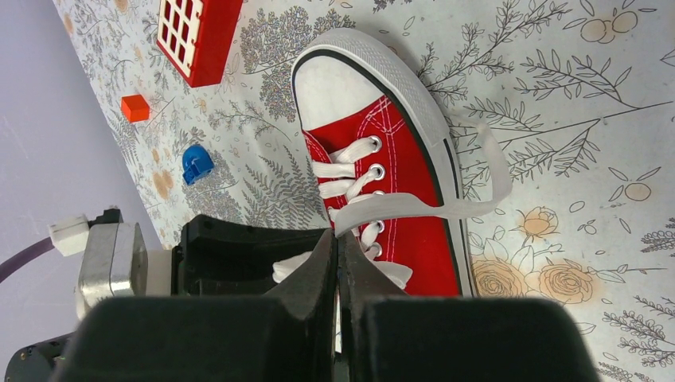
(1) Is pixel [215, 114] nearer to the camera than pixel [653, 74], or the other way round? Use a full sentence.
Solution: Of pixel [215, 114] and pixel [653, 74], the one nearer the lens is pixel [653, 74].
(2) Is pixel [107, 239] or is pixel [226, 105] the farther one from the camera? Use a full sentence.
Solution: Of pixel [107, 239] and pixel [226, 105], the one farther from the camera is pixel [226, 105].
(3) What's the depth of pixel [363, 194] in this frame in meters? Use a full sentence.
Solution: Seen from the camera, pixel [363, 194] lies at a depth of 0.205 metres.
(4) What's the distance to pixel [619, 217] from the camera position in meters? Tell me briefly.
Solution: The scene depth at pixel [619, 217] is 0.169 metres.
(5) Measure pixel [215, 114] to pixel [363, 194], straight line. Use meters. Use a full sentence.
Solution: The vector from pixel [215, 114] to pixel [363, 194] has a length of 0.235 metres.
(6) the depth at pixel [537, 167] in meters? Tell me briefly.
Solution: The depth of pixel [537, 167] is 0.184 metres.
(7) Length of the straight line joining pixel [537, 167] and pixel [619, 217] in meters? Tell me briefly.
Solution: Going straight from pixel [537, 167] to pixel [619, 217] covers 0.044 metres.
